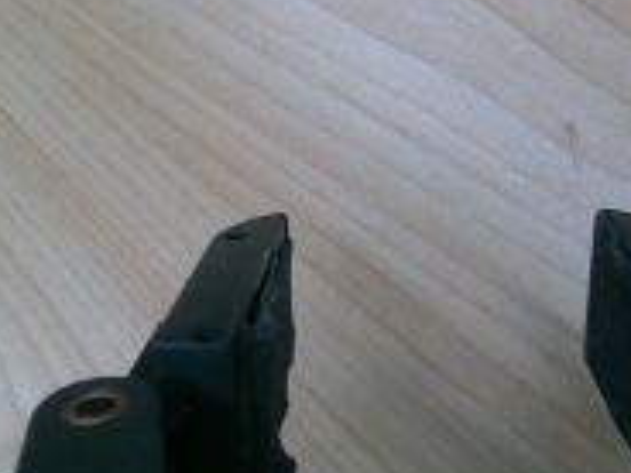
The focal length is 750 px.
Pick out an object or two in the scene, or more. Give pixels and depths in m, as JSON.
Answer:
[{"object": "bare wooden table", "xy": [512, 15], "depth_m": 0.140}]

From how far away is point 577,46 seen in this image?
0.135 meters

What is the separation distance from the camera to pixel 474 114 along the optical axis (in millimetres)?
134

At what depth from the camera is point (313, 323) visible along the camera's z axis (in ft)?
0.412

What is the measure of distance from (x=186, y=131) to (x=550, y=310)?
0.075 m

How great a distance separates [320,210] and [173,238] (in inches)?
1.07

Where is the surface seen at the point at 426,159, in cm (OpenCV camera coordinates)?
(2.0, -1.4, 13.3)

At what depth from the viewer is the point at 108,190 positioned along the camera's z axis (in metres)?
0.144

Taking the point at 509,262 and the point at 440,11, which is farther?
the point at 440,11

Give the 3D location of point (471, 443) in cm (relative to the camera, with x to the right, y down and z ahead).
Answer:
(2.4, 3.2, 11.4)

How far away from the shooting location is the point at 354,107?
0.139 m

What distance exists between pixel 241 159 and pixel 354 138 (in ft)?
0.071

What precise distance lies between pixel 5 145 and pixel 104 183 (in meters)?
0.024

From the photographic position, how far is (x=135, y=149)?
0.479ft

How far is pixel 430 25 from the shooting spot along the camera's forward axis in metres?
0.143

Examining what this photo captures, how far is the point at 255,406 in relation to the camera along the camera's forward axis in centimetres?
7.7

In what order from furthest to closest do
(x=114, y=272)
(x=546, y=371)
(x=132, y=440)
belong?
(x=114, y=272) → (x=546, y=371) → (x=132, y=440)

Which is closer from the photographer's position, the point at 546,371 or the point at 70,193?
the point at 546,371
